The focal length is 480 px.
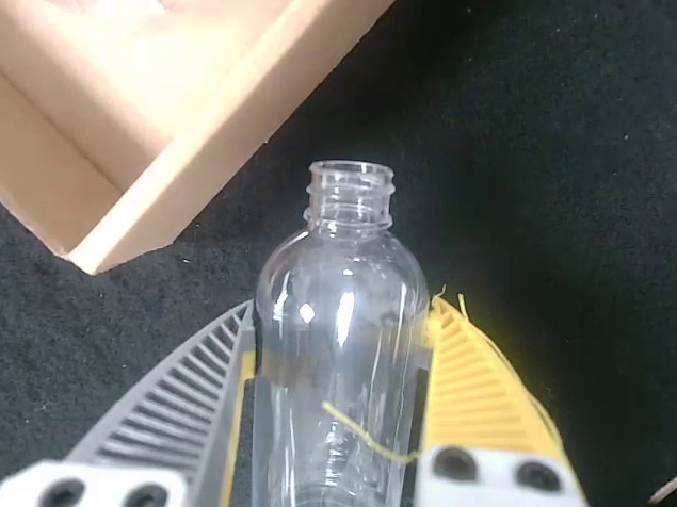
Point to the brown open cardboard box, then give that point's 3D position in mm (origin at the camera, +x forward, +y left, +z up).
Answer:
(199, 158), at (123, 36, 24)

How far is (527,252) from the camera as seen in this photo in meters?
0.166

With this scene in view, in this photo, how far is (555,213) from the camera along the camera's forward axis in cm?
16.3

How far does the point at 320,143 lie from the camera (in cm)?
16.8

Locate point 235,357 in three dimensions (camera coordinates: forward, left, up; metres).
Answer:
(0.107, 0.023, -0.023)

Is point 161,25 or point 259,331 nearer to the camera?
point 259,331

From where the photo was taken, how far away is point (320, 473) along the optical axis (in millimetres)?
118

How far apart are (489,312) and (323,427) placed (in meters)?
0.080

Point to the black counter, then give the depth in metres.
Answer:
(551,158), 0.161 metres

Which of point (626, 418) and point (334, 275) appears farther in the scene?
point (626, 418)

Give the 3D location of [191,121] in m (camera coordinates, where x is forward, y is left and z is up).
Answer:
(0.117, 0.036, 0.032)

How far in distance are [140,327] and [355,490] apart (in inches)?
4.16

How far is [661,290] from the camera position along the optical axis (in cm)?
16.3

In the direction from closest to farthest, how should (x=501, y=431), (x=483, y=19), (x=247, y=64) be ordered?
(x=501, y=431) → (x=247, y=64) → (x=483, y=19)

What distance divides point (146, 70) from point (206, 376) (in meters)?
0.121

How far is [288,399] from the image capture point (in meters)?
0.117

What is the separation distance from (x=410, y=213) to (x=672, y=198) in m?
0.083

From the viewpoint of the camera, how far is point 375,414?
117 millimetres

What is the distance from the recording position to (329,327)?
0.367 ft
